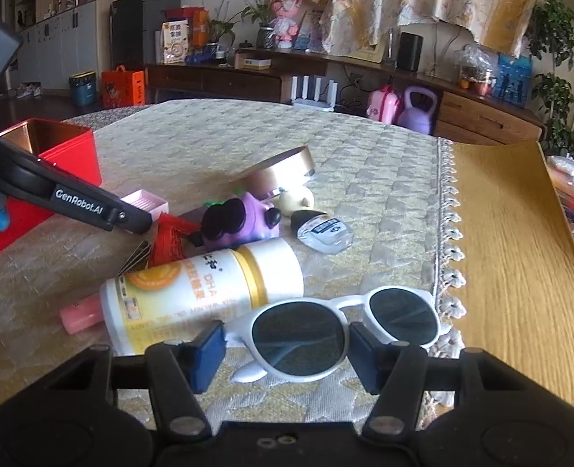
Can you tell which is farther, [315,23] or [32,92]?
[32,92]

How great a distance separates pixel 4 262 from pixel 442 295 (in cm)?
36.7

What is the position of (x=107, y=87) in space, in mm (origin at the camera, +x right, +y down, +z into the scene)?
(-1411, -1169, 2226)

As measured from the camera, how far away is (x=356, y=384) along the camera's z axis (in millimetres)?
172

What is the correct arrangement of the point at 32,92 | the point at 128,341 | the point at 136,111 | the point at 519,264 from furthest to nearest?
the point at 32,92, the point at 136,111, the point at 519,264, the point at 128,341

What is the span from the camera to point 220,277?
17.2 centimetres

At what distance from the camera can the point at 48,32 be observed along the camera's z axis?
8.345ft

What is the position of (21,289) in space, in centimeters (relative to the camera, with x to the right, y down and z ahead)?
(-20.5, 4.1, 20.0)

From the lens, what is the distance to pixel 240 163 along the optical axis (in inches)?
15.45

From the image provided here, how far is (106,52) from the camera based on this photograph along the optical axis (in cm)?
235.1

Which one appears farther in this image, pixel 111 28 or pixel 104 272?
pixel 111 28

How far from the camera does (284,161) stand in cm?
27.2

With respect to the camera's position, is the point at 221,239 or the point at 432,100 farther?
the point at 432,100

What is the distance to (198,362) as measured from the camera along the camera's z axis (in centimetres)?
9.7

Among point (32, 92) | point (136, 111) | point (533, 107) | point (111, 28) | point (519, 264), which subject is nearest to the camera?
point (519, 264)

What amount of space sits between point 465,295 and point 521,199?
0.861 ft

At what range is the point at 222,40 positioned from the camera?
2.090 m

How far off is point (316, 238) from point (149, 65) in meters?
2.420

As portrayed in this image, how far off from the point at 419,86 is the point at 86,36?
9.142 feet

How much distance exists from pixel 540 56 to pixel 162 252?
5.936ft

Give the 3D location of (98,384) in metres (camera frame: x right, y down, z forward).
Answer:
(-0.045, 0.035, 0.065)

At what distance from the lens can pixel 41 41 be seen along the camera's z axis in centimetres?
268.9

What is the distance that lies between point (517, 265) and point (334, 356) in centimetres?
26.0
